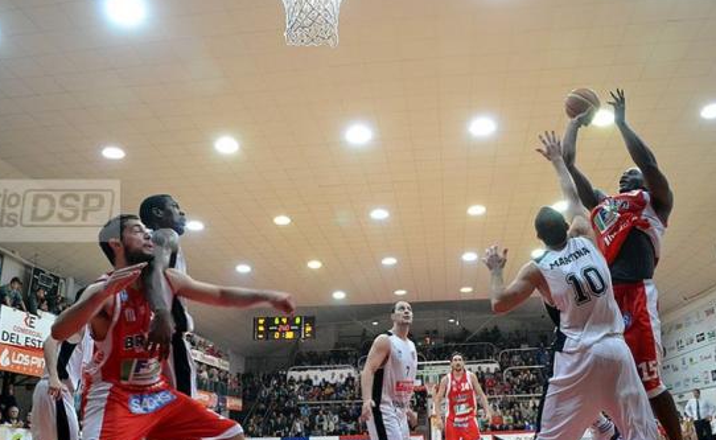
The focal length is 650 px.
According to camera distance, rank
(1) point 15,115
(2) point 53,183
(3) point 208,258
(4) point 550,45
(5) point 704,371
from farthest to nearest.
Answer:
(5) point 704,371
(3) point 208,258
(2) point 53,183
(1) point 15,115
(4) point 550,45

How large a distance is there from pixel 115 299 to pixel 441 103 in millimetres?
7251

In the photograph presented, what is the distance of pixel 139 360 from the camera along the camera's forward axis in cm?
295

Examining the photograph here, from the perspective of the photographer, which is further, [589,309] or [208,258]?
[208,258]

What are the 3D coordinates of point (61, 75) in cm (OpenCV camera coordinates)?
(-397, -193, 869)

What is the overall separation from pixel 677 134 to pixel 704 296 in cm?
1323

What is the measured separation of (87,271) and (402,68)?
12.3 meters

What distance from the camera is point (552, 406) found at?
11.2 ft

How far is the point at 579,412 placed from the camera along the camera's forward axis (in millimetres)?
3354

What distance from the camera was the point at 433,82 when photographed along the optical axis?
8.96 metres

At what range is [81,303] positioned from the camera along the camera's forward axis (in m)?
2.72

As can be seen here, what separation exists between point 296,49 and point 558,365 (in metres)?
5.80

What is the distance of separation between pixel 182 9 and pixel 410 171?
552cm

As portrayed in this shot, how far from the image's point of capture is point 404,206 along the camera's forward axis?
13.6 meters

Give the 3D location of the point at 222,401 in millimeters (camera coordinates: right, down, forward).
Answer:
(-5027, 6719, 24245)

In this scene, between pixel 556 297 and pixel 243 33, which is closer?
pixel 556 297

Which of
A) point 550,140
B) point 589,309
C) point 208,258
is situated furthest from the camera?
point 208,258

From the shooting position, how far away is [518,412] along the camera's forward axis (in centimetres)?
2253

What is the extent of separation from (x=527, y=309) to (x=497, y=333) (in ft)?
5.81

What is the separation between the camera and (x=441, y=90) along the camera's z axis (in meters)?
9.17

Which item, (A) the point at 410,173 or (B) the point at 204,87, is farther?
(A) the point at 410,173

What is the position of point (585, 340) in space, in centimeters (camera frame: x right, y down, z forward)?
(119, 63, 340)

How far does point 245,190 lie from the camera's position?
12.5 metres
